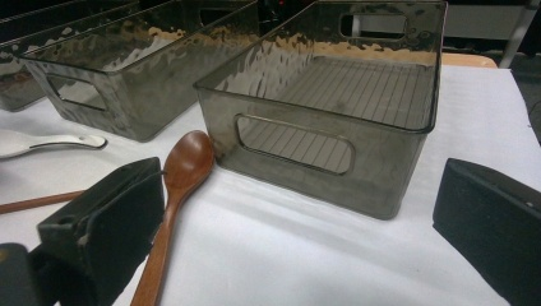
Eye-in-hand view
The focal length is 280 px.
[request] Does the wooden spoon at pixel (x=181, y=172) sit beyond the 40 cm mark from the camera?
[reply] no
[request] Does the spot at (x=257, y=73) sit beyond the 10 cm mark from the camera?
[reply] yes
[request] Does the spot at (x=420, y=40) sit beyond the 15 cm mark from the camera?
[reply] yes
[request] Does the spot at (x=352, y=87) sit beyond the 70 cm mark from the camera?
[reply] no
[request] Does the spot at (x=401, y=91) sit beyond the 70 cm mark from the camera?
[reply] no
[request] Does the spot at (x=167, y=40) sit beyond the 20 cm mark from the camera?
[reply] yes
